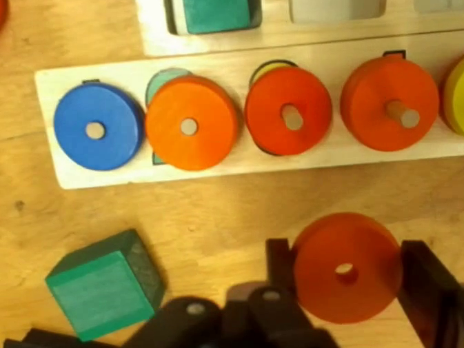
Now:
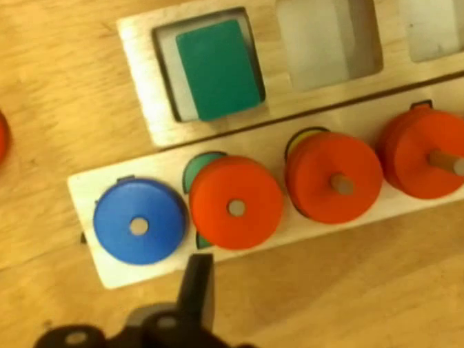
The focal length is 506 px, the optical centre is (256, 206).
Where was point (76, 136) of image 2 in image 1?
[71, 23]
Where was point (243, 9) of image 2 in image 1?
out of view
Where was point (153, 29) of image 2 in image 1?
out of view
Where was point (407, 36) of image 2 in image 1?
out of view
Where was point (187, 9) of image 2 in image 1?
out of view
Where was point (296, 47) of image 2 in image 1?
out of view
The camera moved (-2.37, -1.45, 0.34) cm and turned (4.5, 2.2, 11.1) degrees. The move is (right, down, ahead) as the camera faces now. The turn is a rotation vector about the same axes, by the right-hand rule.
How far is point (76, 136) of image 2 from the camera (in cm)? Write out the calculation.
In image 1: (71, 23)
Lens distortion: small
Without the rotation = (71, 23) rotated by (-4.5, -2.2, -11.1) degrees = (25, 104)
Parallax in x = 25 - 76 = -51 px
Pixels from centre = 25 - 256 = -231 px
Depth = (focal length * move right - pixels from centre * move ahead) / parallax = (506 * (-2.37) - (-231) * 0.34) / (-51) = (-1199.22 - (-78.54)) / (-51) = -1120.68 / (-51) = 22.0 cm
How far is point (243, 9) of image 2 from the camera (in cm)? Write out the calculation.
In image 1: out of view, so can't triangulate
Depth by eye ~ 20.2 cm
